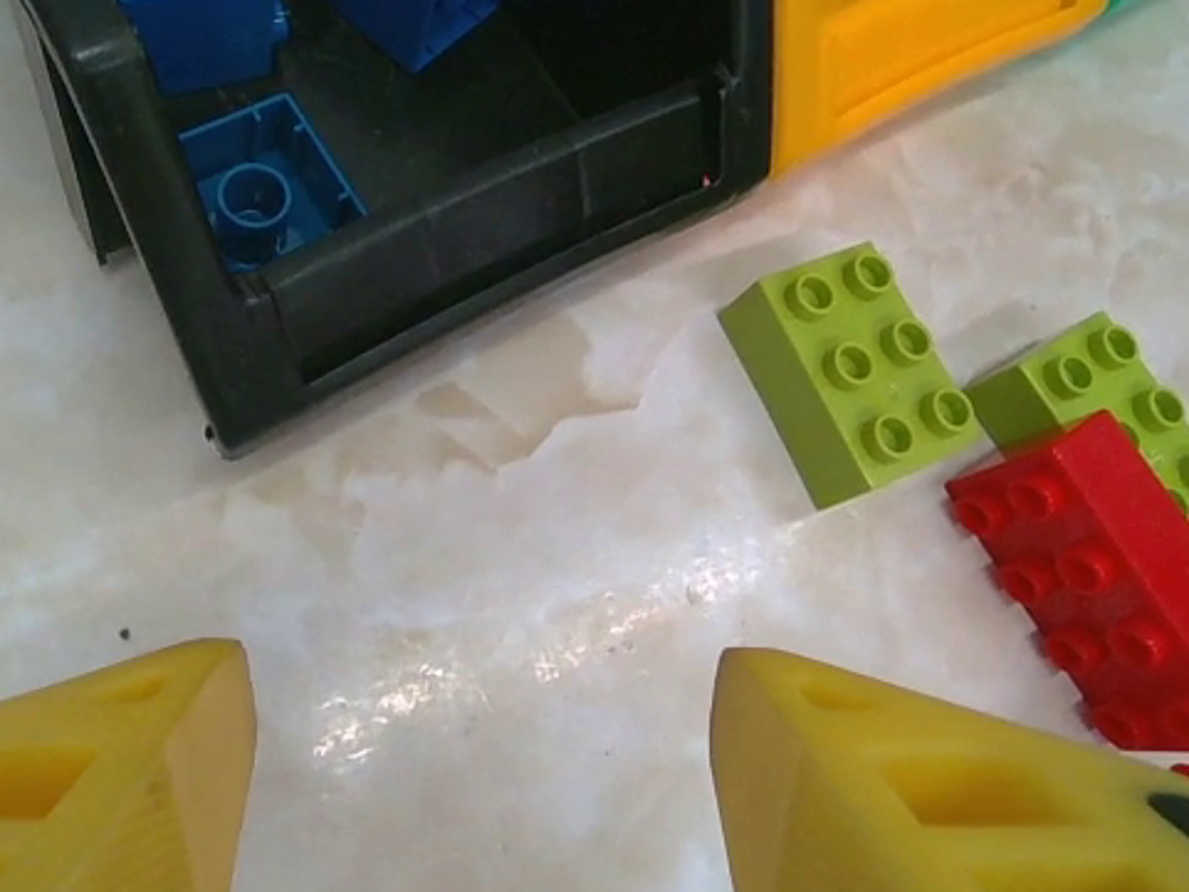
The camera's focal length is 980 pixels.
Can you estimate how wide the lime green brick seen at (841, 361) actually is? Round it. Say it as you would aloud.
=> four centimetres
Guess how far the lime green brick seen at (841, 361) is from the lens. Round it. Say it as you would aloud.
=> nineteen centimetres
